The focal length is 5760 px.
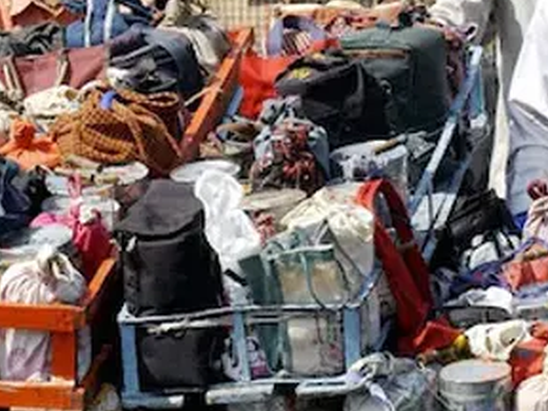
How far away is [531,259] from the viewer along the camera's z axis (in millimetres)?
12071

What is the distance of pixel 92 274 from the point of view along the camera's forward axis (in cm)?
1121

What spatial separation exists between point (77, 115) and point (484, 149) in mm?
3889

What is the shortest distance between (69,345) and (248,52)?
2.92 meters

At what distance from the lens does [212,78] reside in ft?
43.5

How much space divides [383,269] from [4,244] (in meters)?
0.75

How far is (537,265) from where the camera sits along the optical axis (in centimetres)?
1202

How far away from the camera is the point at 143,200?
11.3 metres

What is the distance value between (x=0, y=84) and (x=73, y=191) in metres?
1.17

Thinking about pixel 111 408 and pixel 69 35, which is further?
pixel 69 35

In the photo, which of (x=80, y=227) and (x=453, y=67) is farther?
(x=453, y=67)

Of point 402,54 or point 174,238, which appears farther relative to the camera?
point 402,54

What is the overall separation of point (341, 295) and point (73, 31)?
8.50ft

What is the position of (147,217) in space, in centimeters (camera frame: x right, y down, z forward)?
(-24, 2, 1106)

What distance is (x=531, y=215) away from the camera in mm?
12351

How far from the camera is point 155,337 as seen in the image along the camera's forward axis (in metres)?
10.9

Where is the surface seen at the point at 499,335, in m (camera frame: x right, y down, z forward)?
(0.44, 0.26, 11.38)

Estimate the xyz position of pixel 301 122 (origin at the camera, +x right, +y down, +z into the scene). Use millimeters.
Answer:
(58, -174, 12145)

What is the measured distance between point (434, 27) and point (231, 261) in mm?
2781

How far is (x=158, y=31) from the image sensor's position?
43.1 feet

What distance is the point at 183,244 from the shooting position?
35.5 feet
